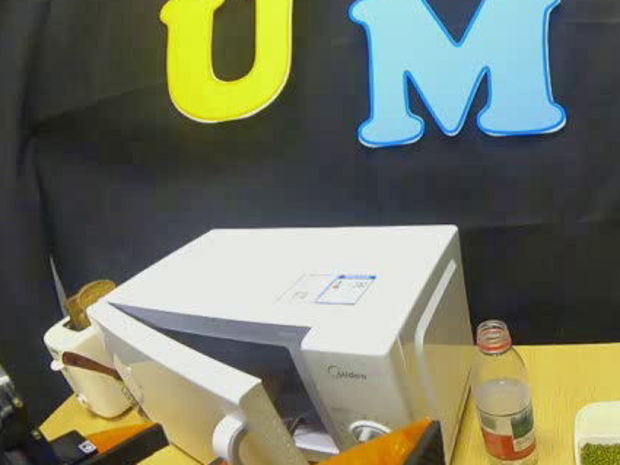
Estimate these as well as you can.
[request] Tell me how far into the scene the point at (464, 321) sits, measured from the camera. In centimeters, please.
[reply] About 60.5 cm
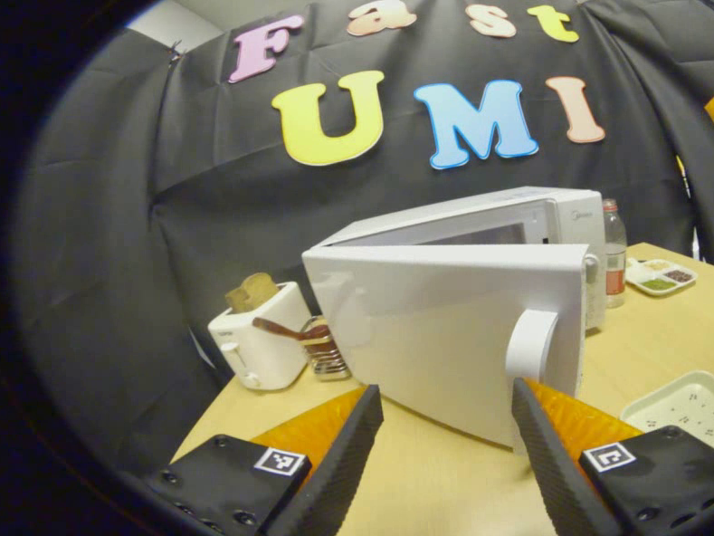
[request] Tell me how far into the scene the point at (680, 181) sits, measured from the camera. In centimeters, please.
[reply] About 50.8 cm
